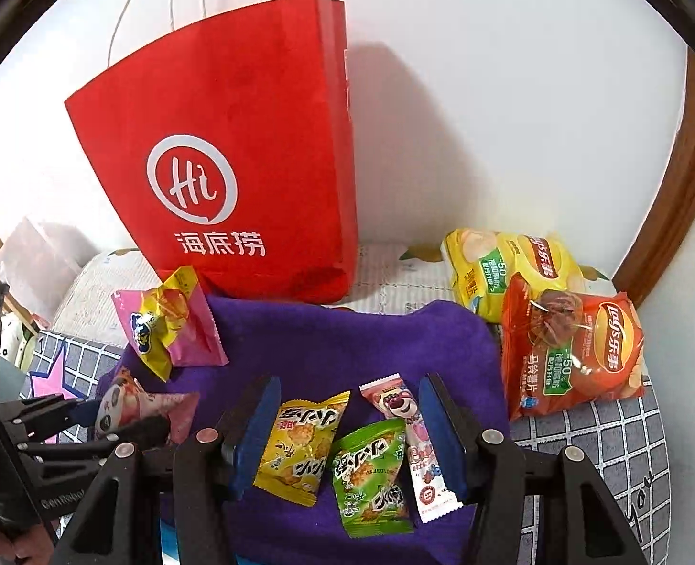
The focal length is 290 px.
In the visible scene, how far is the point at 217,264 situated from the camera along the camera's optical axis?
0.26 m

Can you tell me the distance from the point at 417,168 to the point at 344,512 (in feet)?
1.04

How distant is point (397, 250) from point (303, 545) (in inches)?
12.69

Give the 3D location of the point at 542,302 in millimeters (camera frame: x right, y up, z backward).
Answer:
(160, -14, -203)

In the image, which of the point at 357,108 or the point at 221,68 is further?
the point at 357,108

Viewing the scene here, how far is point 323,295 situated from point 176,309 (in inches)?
5.54

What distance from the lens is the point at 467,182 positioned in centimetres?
30.4

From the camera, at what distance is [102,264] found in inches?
15.15

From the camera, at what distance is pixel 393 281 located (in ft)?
1.06

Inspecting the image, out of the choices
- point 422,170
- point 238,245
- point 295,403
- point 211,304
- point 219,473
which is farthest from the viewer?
point 422,170

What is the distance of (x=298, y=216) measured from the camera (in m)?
0.21

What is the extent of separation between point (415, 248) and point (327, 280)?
0.466ft

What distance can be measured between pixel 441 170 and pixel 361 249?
13.6cm

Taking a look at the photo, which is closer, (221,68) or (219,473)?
(219,473)

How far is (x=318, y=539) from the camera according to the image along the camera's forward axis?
15.1 centimetres

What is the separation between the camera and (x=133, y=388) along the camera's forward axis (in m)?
0.15

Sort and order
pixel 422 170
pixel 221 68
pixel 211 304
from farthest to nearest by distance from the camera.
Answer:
pixel 422 170
pixel 211 304
pixel 221 68

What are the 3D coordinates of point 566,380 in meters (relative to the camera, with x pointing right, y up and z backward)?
(0.183, -0.078, -0.185)

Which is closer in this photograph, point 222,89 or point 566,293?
point 222,89

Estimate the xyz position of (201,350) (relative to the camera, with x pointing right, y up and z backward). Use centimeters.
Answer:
(-13.4, -6.1, -24.2)

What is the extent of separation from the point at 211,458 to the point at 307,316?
0.19m

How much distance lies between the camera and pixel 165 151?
17.1cm

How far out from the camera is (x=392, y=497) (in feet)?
0.49
